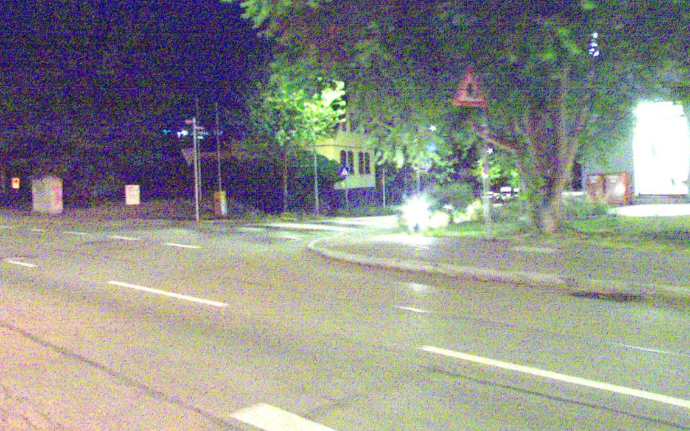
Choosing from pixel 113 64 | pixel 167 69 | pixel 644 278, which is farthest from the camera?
pixel 167 69

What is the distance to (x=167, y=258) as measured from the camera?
499 inches

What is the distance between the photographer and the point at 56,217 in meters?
28.9

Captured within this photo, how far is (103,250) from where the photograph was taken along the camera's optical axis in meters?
14.7

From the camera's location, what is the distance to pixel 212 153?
151 feet

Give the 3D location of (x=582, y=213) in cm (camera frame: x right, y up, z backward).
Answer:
(722, 3, -1778)

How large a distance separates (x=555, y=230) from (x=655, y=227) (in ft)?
11.7

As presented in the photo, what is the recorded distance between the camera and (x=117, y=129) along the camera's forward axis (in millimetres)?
29204

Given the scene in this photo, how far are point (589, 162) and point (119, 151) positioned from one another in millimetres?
27798

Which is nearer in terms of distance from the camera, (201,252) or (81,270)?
(81,270)

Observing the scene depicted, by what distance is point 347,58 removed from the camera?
1097 centimetres

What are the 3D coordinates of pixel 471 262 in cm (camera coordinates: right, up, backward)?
(195, -71, -924)

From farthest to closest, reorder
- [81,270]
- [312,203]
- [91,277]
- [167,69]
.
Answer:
[312,203], [167,69], [81,270], [91,277]

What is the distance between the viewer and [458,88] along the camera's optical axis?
11677 mm

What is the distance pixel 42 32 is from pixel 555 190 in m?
27.3

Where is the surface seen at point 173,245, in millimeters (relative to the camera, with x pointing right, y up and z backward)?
(-4064, -682, -15312)

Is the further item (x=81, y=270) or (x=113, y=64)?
(x=113, y=64)

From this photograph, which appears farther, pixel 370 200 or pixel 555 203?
pixel 370 200

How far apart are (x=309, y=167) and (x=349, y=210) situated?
13.2 feet

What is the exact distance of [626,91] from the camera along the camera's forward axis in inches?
354

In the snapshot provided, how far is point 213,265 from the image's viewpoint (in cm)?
1130

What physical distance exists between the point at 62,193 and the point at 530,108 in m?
27.0

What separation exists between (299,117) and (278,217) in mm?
5938
